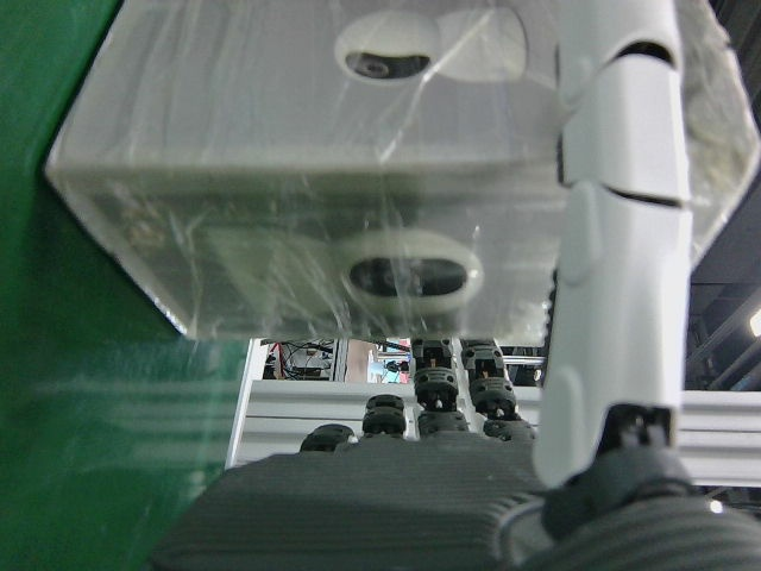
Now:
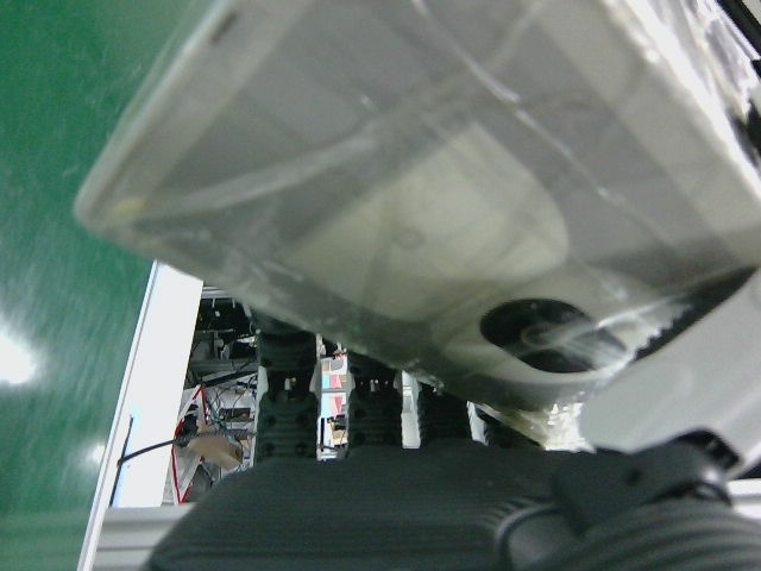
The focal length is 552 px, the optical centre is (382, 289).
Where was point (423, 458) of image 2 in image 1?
on the gripper
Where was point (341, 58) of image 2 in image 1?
out of view
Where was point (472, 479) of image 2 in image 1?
on the gripper
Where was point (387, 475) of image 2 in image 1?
on the gripper
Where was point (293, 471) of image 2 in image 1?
on the gripper
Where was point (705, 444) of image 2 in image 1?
on the gripper
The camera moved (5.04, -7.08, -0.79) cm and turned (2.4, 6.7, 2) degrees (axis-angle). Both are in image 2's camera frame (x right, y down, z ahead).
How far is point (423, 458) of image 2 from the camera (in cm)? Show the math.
Same point in image 1: it moves with the camera, so can't triangulate
Depth ≈ 9.1 cm
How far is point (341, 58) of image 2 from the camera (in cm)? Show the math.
Same point in image 1: out of view, so can't triangulate
Depth ≈ 6.7 cm
